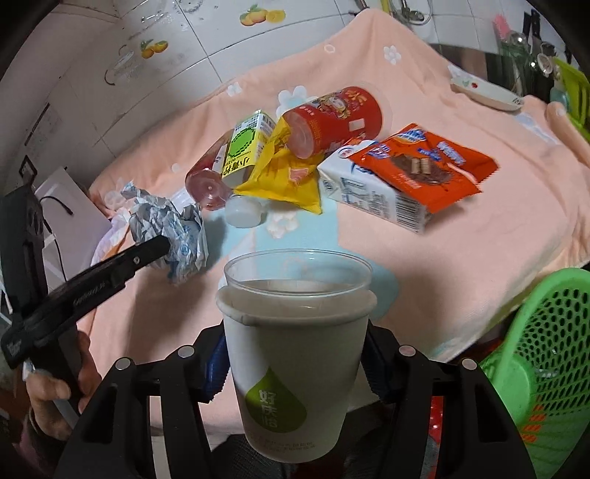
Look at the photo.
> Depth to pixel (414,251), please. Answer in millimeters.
159 mm
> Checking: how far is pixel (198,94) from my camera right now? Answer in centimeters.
38.2 cm
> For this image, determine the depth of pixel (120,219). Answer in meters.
0.424 m
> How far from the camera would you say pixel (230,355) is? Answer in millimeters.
80 mm
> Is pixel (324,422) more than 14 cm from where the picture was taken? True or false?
false
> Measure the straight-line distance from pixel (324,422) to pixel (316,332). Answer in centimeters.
4.9 cm
